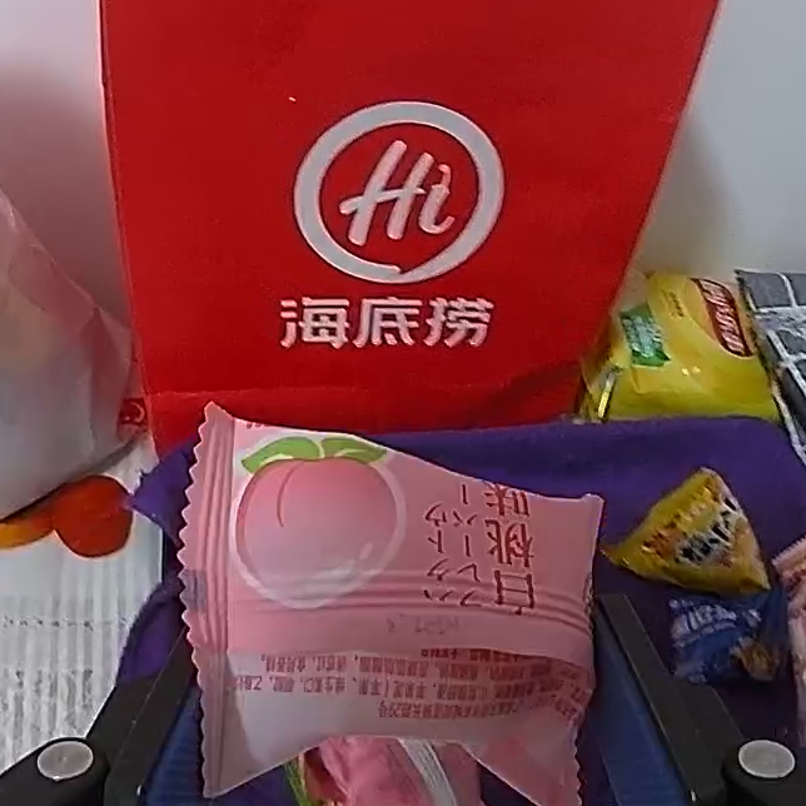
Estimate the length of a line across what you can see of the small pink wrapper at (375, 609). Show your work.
Physical size ≈ 5.3 cm
Edges: (184, 599), (587, 622)
Size in the image = sqrt((587 - 184)^2 + (622 - 599)^2) = 404 px
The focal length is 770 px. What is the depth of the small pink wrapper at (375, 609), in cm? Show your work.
Distance from the camera = focal length * physical size / size in the image = 770 * 5.3 / 404 = 10.1 cm
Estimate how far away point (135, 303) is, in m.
0.308
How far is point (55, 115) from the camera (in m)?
0.342
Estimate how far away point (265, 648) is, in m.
0.092
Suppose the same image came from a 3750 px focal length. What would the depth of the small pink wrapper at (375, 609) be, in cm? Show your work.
Distance from the camera = focal length * physical size / size in the image = 3750 * 5.3 / 404 = 49.2 cm
